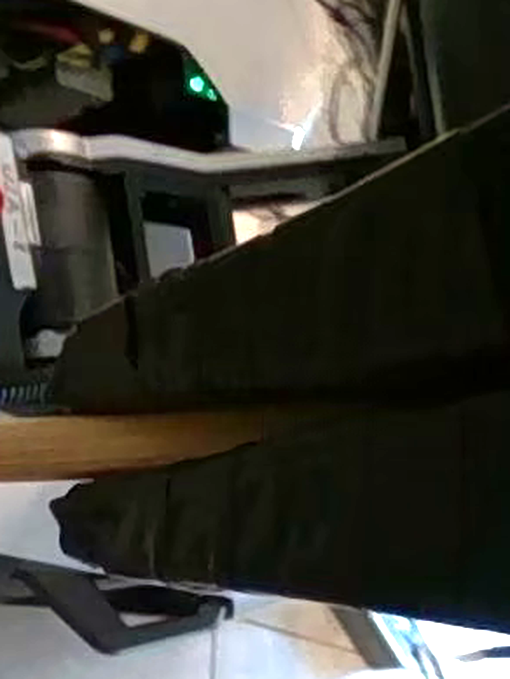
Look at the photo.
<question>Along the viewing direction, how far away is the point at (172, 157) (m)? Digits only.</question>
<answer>0.861</answer>
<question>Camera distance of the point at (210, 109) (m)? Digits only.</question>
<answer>0.927</answer>
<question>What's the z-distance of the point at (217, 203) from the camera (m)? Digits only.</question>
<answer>0.879</answer>
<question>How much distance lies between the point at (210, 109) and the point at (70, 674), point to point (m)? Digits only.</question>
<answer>0.480</answer>
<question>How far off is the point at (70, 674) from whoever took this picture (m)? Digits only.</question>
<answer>0.949</answer>
